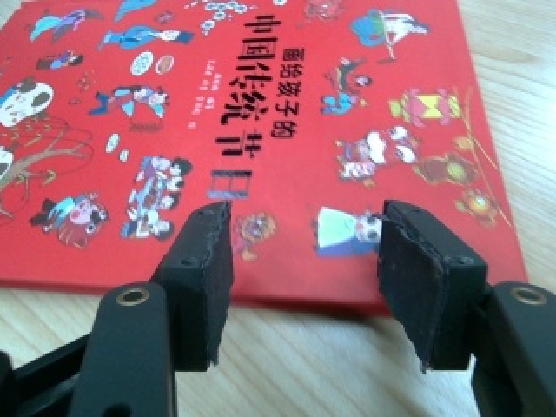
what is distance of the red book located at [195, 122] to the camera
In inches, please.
around 6.0 in
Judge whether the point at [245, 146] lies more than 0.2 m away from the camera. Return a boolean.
false
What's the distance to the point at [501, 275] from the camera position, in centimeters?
around 10.3 cm
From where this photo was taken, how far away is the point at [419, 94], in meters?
around 0.146 m
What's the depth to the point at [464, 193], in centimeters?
around 12.0 cm
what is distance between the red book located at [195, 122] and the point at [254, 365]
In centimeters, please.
around 9.5 cm
